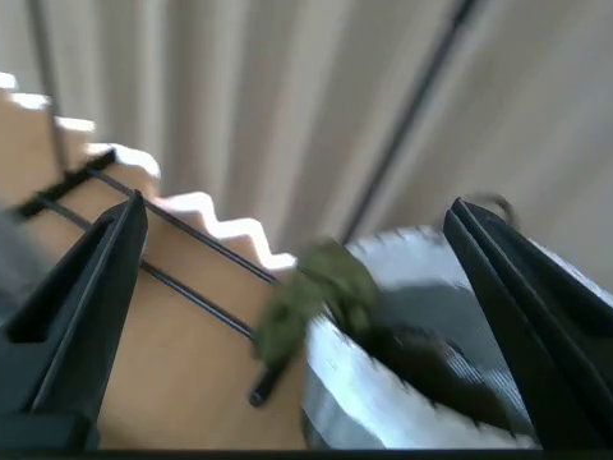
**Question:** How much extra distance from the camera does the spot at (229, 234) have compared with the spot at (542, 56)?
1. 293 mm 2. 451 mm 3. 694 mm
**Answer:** 2

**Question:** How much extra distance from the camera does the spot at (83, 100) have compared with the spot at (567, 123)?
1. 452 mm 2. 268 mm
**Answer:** 1

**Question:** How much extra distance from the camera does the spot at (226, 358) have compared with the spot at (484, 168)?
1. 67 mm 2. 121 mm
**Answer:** 2

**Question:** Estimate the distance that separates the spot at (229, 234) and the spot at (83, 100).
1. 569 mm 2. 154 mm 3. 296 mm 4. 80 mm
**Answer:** 1

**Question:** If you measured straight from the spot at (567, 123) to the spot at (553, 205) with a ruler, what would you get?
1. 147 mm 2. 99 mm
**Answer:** 1

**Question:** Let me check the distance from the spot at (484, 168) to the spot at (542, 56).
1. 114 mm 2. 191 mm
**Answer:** 2

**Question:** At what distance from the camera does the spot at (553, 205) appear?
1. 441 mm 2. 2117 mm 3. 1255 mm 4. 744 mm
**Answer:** 4

